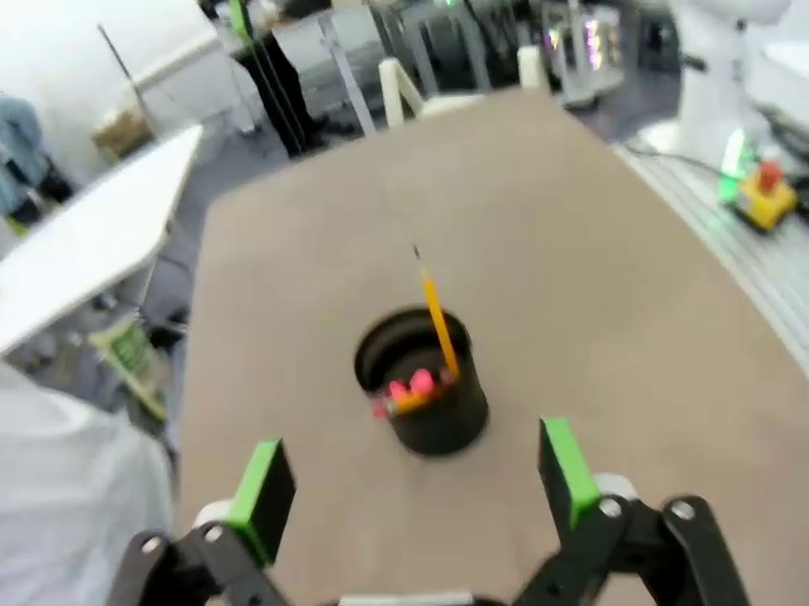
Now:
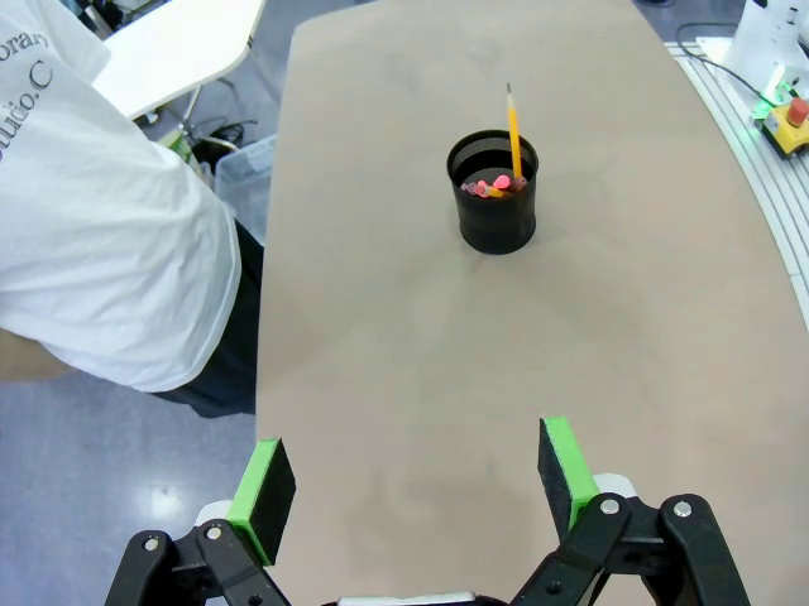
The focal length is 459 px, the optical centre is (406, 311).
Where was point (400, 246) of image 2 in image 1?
[326, 466]
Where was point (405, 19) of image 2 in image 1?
[320, 180]
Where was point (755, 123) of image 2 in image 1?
[725, 206]
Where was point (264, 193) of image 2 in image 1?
hidden
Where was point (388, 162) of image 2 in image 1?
[306, 357]
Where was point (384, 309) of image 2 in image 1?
[315, 549]
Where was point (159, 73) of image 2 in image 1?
[86, 262]
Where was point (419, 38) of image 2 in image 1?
[335, 200]
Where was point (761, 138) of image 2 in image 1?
[735, 220]
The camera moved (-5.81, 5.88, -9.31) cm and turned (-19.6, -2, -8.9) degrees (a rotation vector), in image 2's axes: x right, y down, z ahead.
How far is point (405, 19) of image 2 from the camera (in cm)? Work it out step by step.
Same point in image 1: (320, 180)
Lens distortion: too large to triangulate
Depth by eye ≈ 66.5 cm
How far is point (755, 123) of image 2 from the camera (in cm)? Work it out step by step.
Same point in image 1: (725, 206)
Lens distortion: too large to triangulate
Depth by eye ≈ 59.5 cm
